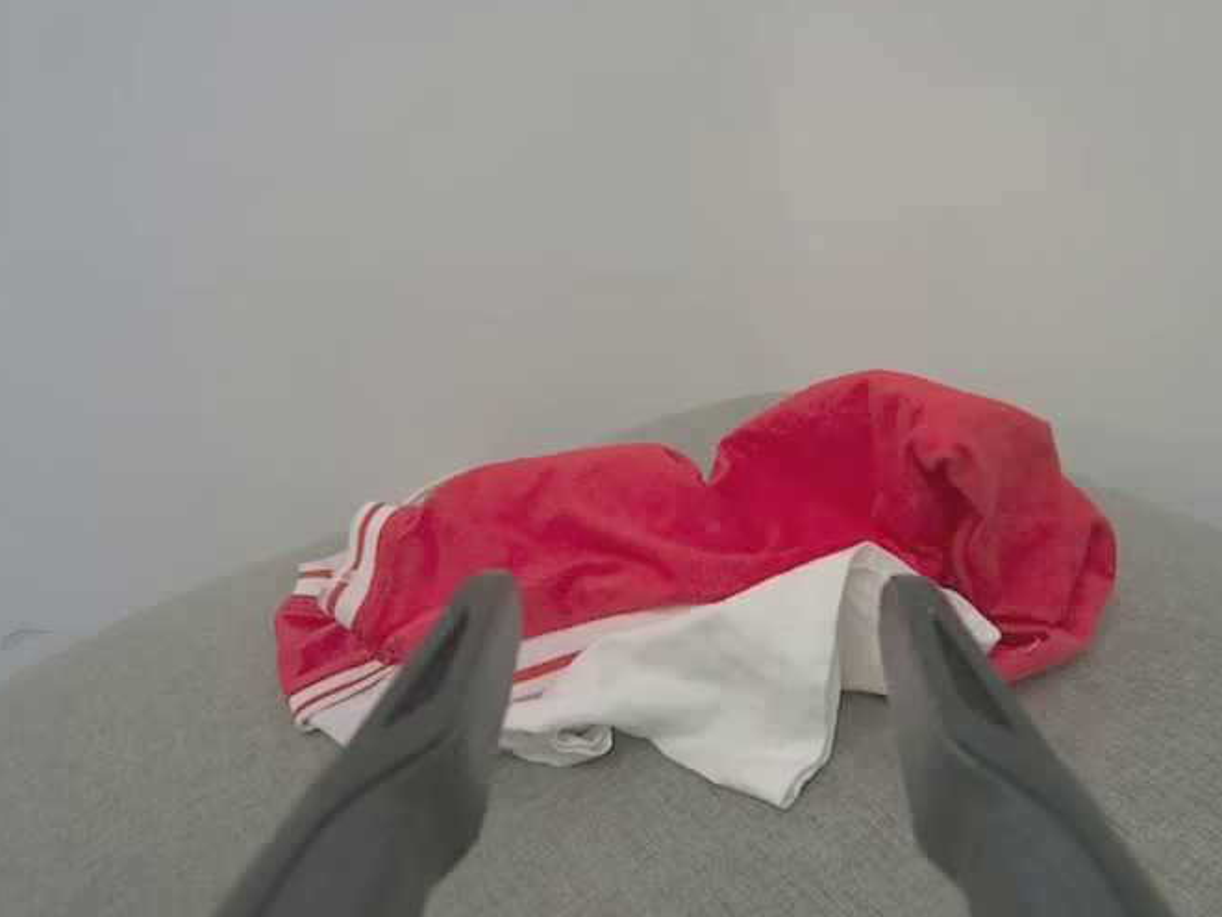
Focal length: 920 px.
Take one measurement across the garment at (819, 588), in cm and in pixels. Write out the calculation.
Actual size ≈ 27.5 cm
Edge pixels: (300, 718), (1104, 518)
Apparent size = √((1104 - 300)² + (718 - 518)²) = 829 px
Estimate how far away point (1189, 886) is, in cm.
22.5
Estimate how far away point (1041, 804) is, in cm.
7.4
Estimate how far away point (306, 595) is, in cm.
37.6
